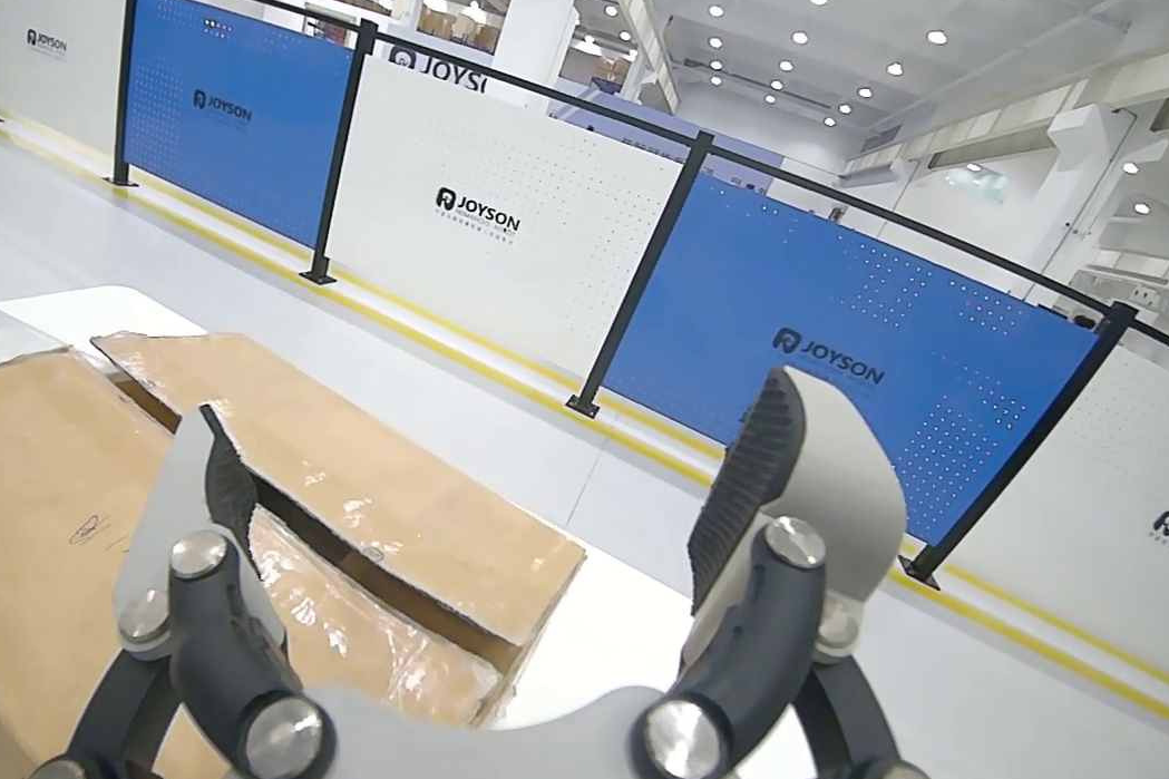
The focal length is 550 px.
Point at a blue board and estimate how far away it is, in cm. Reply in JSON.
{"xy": [950, 368], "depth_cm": 182.6}
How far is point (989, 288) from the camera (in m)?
1.720
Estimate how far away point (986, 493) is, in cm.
186.1
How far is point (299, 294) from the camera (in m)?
2.388
